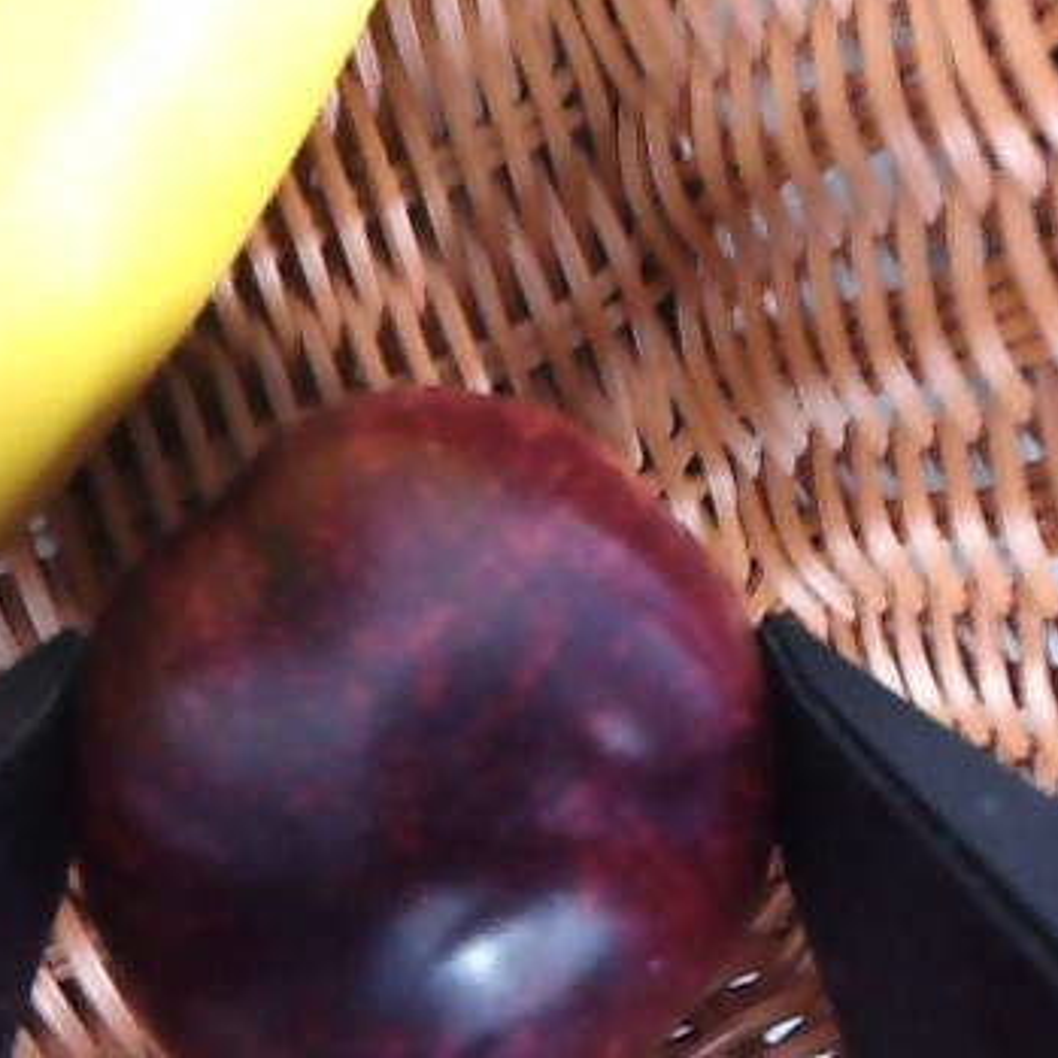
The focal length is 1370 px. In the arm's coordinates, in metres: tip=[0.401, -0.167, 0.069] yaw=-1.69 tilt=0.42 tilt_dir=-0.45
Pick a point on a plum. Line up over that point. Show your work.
Plum: pixel (419, 726)
Where the gripper would land: (437, 662)
Gap right in the image ≈ -0.005 m
Gap up in the image ≈ 0.000 m
Image right, in the arm's axes = (cos(yaw), sin(yaw)) = (cos(-1.69), sin(-1.69)) = (-0.119, -0.993)
Image up, in the arm's axes = (-sin(yaw), cos(yaw)) = (0.993, -0.119)
Move = gap right × image right + gap up × image up = -0.005 × (-0.119, -0.993) + 0.000 × (0.993, -0.119) = (0.001, 0.005) m
New position = tip + move = (0.401, -0.167) + (0.001, 0.005) = (0.402, -0.162) m
Distance to move = √(0.001² + 0.005²) = 0.005 m
Lined up before the move (within 0.02 m)? 0.005 < 0.02, so yes
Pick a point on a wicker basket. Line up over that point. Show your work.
Wicker basket: pixel (889, 210)
Where the gripper would land: (437, 662)
Gap right in the image ≈ 0.043 m
Gap up in the image ≈ 0.040 m
Image right, in the arm's axes = (cos(yaw), sin(yaw)) = (cos(-1.69), sin(-1.69)) = (-0.119, -0.993)
Image up, in the arm's axes = (-sin(yaw), cos(yaw)) = (0.993, -0.119)
Move = gap right × image right + gap up × image up = 0.043 × (-0.119, -0.993) + 0.040 × (0.993, -0.119) = (0.035, -0.047) m
New position = tip + move = (0.401, -0.167) + (0.035, -0.047) = (0.436, -0.214) m
Distance to move = √(0.035² + (-0.047)²) = 0.059 m
Lined up before the move (within 0.02 m)? 0.059 ≥ 0.02, so no
